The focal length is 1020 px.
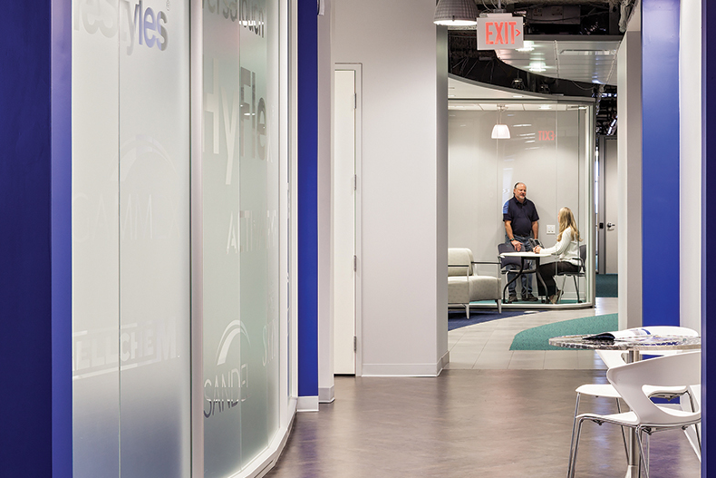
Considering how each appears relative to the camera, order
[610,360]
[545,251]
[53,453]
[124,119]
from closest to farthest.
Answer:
1. [53,453]
2. [124,119]
3. [610,360]
4. [545,251]

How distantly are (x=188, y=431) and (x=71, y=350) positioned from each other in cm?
119

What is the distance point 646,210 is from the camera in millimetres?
8120

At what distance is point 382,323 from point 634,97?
3391mm

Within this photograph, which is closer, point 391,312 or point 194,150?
point 194,150

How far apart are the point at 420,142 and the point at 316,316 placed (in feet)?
7.37

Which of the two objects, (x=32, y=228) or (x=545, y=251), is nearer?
(x=32, y=228)

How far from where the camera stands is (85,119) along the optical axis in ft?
13.6

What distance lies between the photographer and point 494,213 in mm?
15786

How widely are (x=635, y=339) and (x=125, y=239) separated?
8.67 ft

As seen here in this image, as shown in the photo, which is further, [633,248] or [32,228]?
[633,248]

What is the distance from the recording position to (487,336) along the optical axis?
12.5 m

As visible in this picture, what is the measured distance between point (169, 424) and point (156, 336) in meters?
0.43

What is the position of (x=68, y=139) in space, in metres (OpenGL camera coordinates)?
(-1.06, 0.37, -3.87)

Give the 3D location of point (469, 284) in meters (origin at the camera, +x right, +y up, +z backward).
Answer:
(1.63, -0.66, -14.71)

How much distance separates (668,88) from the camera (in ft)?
26.6

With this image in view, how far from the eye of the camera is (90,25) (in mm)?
4155

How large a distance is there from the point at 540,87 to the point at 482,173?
1690 millimetres

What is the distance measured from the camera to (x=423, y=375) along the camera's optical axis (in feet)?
30.7

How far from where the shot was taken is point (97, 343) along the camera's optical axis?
4217 mm

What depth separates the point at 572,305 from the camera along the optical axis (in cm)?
1571

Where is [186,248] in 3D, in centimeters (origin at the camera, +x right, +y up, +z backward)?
(-80, -4, -491)

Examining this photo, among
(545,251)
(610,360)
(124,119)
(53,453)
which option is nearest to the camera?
(53,453)
